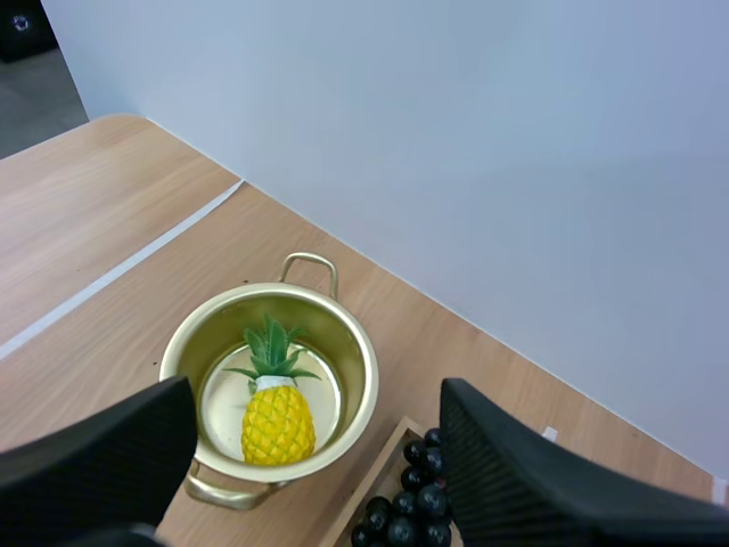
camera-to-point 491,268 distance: 44.2 cm.
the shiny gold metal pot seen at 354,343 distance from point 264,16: 30.9 cm.
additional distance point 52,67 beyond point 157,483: 192.1 cm.
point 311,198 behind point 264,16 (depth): 12.2 cm.
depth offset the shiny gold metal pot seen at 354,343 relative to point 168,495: 28.6 cm.
